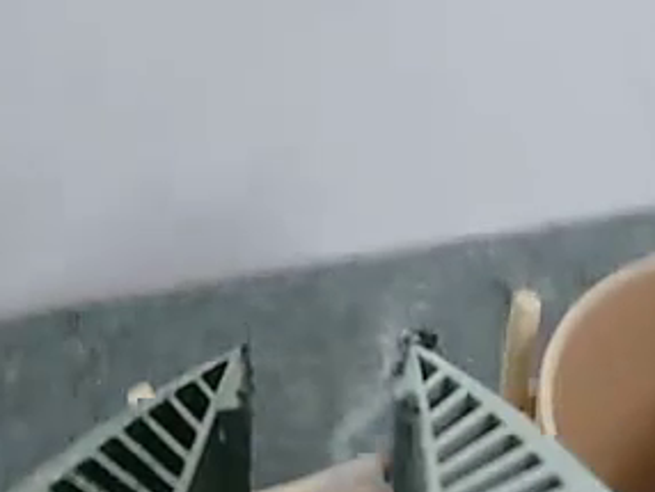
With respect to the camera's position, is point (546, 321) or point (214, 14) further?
point (546, 321)

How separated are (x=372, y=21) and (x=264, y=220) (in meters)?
0.103

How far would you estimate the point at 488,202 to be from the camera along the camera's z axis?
0.473 meters

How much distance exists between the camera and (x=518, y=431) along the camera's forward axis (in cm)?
10.9

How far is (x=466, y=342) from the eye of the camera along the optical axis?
425 mm

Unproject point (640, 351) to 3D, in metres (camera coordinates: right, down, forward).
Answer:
(0.062, 0.021, 0.209)

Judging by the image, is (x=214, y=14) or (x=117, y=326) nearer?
(x=214, y=14)

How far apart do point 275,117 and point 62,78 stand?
0.283 ft

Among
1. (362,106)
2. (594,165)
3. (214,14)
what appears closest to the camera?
(214,14)

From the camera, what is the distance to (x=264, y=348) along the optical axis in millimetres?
428

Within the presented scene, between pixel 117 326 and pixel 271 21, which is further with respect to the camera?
pixel 117 326

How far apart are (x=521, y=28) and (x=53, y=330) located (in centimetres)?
23.2

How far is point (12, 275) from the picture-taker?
0.445 meters

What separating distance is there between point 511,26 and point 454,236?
0.342 feet

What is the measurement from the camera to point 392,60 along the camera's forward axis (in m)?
0.411

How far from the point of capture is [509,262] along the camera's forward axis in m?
0.458

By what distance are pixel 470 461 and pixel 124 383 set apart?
330mm

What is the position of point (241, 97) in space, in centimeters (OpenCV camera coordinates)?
(-3.4, -5.9, 40.9)

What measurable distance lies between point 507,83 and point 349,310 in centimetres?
11.6

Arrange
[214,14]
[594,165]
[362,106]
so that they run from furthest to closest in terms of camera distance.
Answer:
[594,165] → [362,106] → [214,14]

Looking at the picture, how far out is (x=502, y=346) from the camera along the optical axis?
422 mm

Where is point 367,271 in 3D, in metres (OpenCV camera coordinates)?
(0.018, 0.011, 0.461)

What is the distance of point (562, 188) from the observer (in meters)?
0.477
